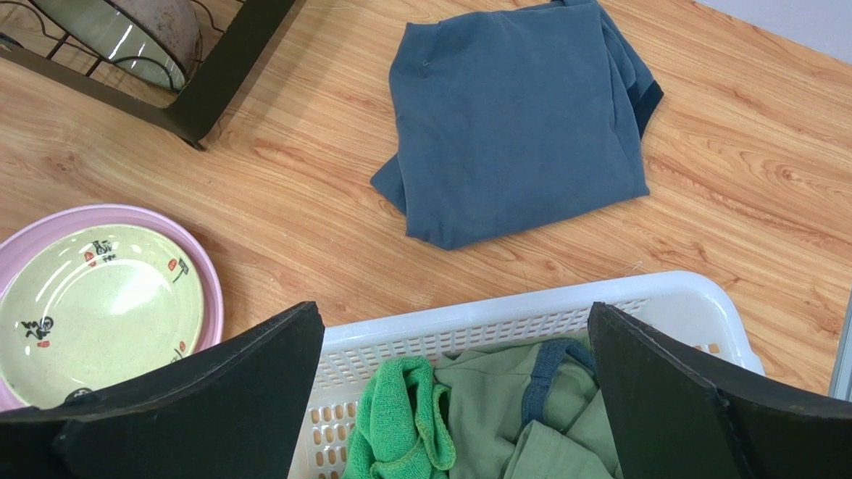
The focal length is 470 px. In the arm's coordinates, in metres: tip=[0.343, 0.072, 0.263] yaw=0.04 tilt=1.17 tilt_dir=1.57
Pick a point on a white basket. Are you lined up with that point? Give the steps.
White basket: pixel (674, 299)
Where the gripper would land if it went straight down: (435, 359)
Offset right in the picture ≈ 0.159 m
Offset up in the picture ≈ 0.037 m
Picture right, in the arm's axes = (cos(yaw), sin(yaw)) = (cos(0.04), sin(0.04)) = (0.999, 0.040)
Picture up, in the arm's axes = (-sin(yaw), cos(yaw)) = (-0.040, 0.999)
Move = offset right · picture right + offset up · picture up = 0.159 · (0.999, 0.040) + 0.037 · (-0.040, 0.999) = (0.157, 0.043) m
New position = tip + move = (0.343, 0.072) + (0.157, 0.043) = (0.500, 0.115) m
Distance to move = √(0.157² + 0.043²) = 0.163 m
Lined up (within 0.02 m)? 0.163 ≥ 0.02, so no
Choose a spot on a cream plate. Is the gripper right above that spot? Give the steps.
Cream plate: pixel (101, 305)
Where the gripper would land if it went straight down: (435, 359)
Offset right in the picture ≈ -0.267 m
Offset up in the picture ≈ 0.045 m
Picture right, in the arm's axes = (cos(yaw), sin(yaw)) = (cos(0.04), sin(0.04)) = (0.999, 0.040)
Picture up, in the arm's axes = (-sin(yaw), cos(yaw)) = (-0.040, 0.999)
Move = offset right · picture right + offset up · picture up = -0.267 · (0.999, 0.040) + 0.045 · (-0.040, 0.999) = (-0.269, 0.034) m
New position = tip + move = (0.343, 0.072) + (-0.269, 0.034) = (0.074, 0.106) m
Distance to move = √((-0.269)² + 0.034²) = 0.271 m
Lined up (within 0.02 m)? 0.271 ≥ 0.02, so no
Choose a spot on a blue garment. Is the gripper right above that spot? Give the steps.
Blue garment: pixel (526, 91)
Where the gripper would land if it went straight down: (435, 359)
Offset right in the picture ≈ 0.078 m
Offset up in the picture ≈ 0.232 m
Picture right, in the arm's axes = (cos(yaw), sin(yaw)) = (cos(0.04), sin(0.04)) = (0.999, 0.040)
Picture up, in the arm's axes = (-sin(yaw), cos(yaw)) = (-0.040, 0.999)
Move = offset right · picture right + offset up · picture up = 0.078 · (0.999, 0.040) + 0.232 · (-0.040, 0.999) = (0.069, 0.235) m
New position = tip + move = (0.343, 0.072) + (0.069, 0.235) = (0.412, 0.307) m
Distance to move = √(0.069² + 0.235²) = 0.245 m
Lined up (within 0.02 m)? 0.245 ≥ 0.02, so no
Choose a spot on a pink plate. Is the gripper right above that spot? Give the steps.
Pink plate: pixel (72, 219)
Where the gripper would land if it went straight down: (435, 359)
Offset right in the picture ≈ -0.290 m
Offset up in the picture ≈ 0.110 m
Picture right, in the arm's axes = (cos(yaw), sin(yaw)) = (cos(0.04), sin(0.04)) = (0.999, 0.040)
Picture up, in the arm's axes = (-sin(yaw), cos(yaw)) = (-0.040, 0.999)
Move = offset right · picture right + offset up · picture up = -0.290 · (0.999, 0.040) + 0.110 · (-0.040, 0.999) = (-0.294, 0.098) m
New position = tip + move = (0.343, 0.072) + (-0.294, 0.098) = (0.049, 0.170) m
Distance to move = √((-0.294)² + 0.098²) = 0.310 m
Lined up (within 0.02 m)? 0.310 ≥ 0.02, so no
